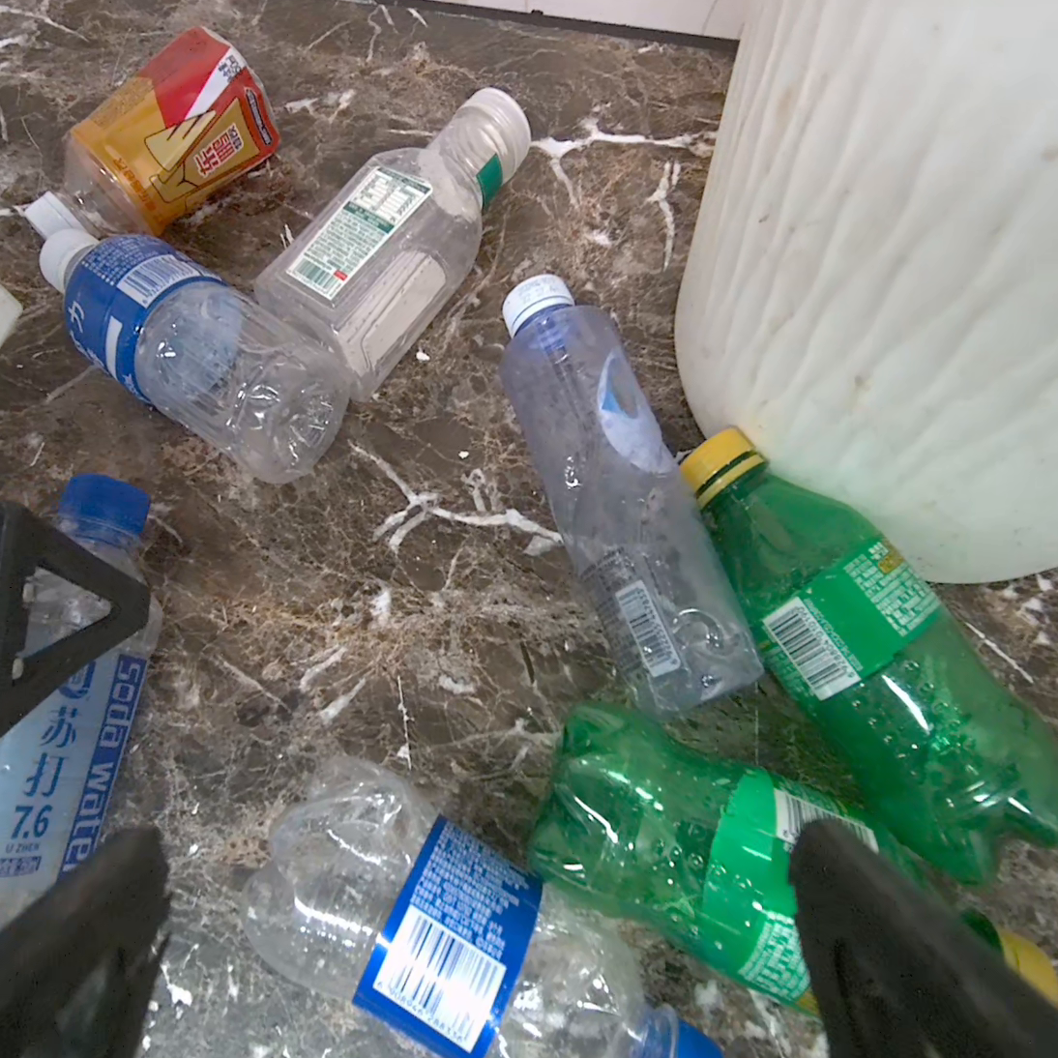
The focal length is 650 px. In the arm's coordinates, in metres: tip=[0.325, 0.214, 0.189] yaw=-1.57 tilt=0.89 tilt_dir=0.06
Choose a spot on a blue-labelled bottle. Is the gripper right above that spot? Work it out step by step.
Blue-labelled bottle: pixel (192, 346)
Going straight down, the gripper lands at: (505, 819)
Offset right in the picture ≈ -0.124 m
Offset up in the picture ≈ 0.169 m
Picture right, in the arm's axes = (cos(yaw), sin(yaw)) = (cos(-1.57), sin(-1.57)) = (0.001, -1.000)
Picture up, in the arm's axes = (-sin(yaw), cos(yaw)) = (1.000, 0.001)
Move = offset right · picture right + offset up · picture up = -0.124 · (0.001, -1.000) + 0.169 · (1.000, 0.001) = (0.169, 0.124) m
New position = tip + move = (0.325, 0.214) + (0.169, 0.124) = (0.494, 0.338) m
Length of the move = √(0.169² + 0.124²) = 0.210 m
Lined up (within 0.02 m)? 0.210 ≥ 0.02, so no
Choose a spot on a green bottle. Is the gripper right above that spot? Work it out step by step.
Green bottle: pixel (966, 774)
Going straight down, the gripper lands at: (505, 819)
Offset right in the picture ≈ 0.148 m
Offset up in the picture ≈ 0.013 m
Picture right, in the arm's axes = (cos(yaw), sin(yaw)) = (cos(-1.57), sin(-1.57)) = (0.001, -1.000)
Picture up, in the arm's axes = (-sin(yaw), cos(yaw)) = (1.000, 0.001)
Move = offset right · picture right + offset up · picture up = 0.148 · (0.001, -1.000) + 0.013 · (1.000, 0.001) = (0.013, -0.148) m
New position = tip + move = (0.325, 0.214) + (0.013, -0.148) = (0.338, 0.066) m
Length of the move = √(0.013² + (-0.148)²) = 0.149 m
Lined up (within 0.02 m)? 0.149 ≥ 0.02, so no
